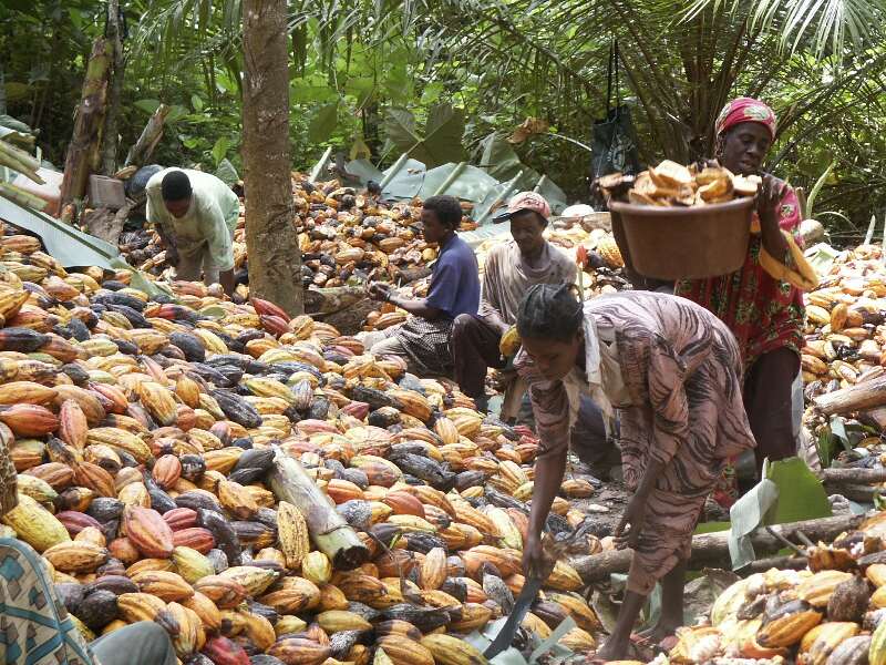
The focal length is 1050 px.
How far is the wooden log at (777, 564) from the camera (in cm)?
319.3
